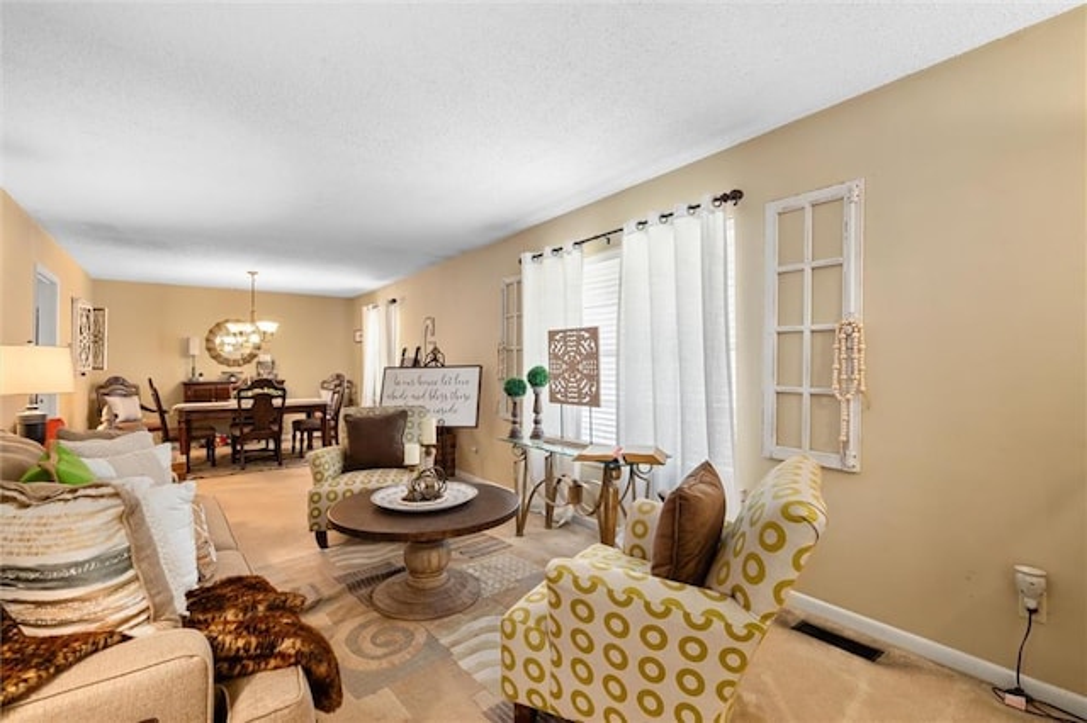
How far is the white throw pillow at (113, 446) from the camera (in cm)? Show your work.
Edge pixels: (67, 448), (153, 437)
Real size ≈ 38.3 cm
Apparent size = √((153 - 67)² + (448 - 437)²) = 87 px
Focal length ≈ 510 px
Depth = focal length · real size / apparent size = 510 · 38.3 / 87 = 224.5 cm
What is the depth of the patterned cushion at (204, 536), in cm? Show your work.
Edge pixels: (201, 503), (208, 582)
Real size ≈ 30.0 cm
Apparent size = √((208 - 201)² + (582 - 503)²) = 79 px
Depth = focal length · real size / apparent size = 510 · 30.0 / 79 = 193.7 cm
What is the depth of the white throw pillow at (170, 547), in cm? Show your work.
Edge pixels: (171, 482), (176, 615)
Real size ≈ 38.8 cm
Apparent size = √((176 - 171)² + (615 - 482)²) = 133 px
Depth = focal length · real size / apparent size = 510 · 38.8 / 133 = 148.8 cm
